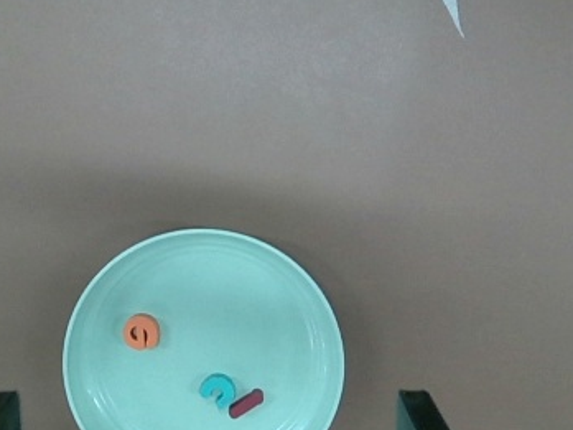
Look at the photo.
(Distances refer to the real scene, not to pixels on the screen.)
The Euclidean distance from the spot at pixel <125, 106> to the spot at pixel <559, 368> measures thirty-eight centimetres.
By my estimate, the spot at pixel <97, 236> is forty-six centimetres from the camera.
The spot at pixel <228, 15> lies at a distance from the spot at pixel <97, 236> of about eighteen centimetres.
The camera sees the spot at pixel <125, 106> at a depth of forty-five centimetres.
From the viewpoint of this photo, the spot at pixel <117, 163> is forty-five centimetres away.
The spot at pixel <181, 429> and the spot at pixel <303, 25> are thirty-one centimetres apart.
